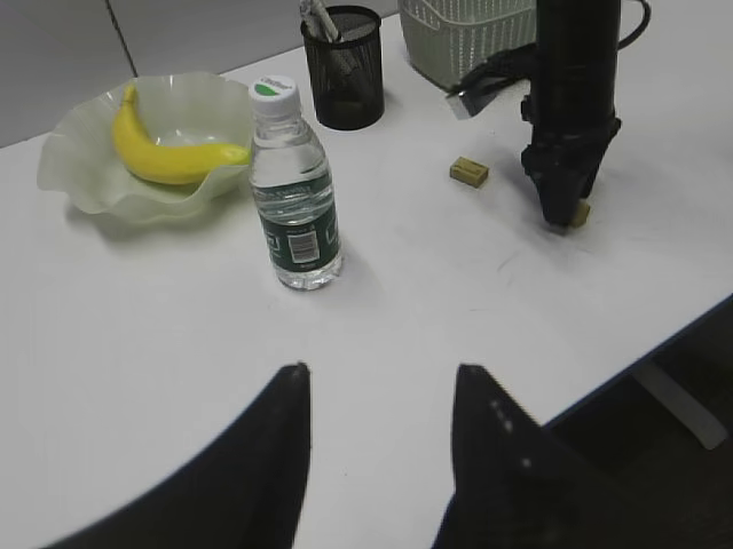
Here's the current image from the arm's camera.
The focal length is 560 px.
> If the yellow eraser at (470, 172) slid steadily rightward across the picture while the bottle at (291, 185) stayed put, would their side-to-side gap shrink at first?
no
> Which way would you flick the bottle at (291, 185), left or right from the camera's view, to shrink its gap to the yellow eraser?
right
